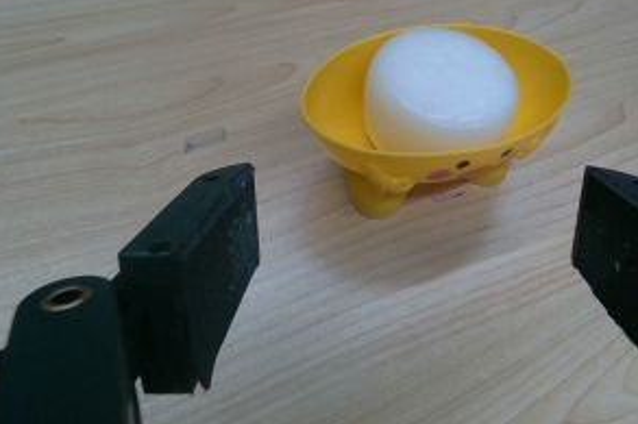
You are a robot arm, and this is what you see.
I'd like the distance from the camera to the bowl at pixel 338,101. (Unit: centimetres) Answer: 21.1 centimetres
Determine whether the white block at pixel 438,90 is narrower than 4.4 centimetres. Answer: No
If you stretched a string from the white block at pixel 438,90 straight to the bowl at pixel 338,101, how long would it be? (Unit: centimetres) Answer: 4.7 centimetres
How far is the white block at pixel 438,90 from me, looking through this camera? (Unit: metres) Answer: 0.190 metres
